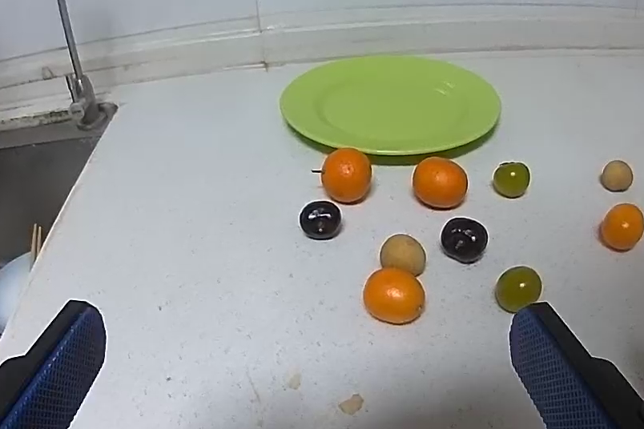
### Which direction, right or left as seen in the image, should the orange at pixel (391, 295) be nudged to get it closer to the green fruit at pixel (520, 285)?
Right.

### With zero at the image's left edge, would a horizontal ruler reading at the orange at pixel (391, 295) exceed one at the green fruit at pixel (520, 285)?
No.

